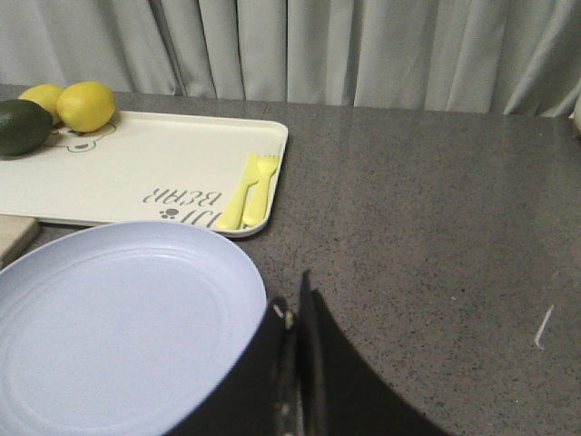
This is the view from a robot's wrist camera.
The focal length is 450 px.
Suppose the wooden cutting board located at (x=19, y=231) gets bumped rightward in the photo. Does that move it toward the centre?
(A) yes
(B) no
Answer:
A
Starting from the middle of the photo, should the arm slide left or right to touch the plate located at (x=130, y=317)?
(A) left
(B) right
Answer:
A
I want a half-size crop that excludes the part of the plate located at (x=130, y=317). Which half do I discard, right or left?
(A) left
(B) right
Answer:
A
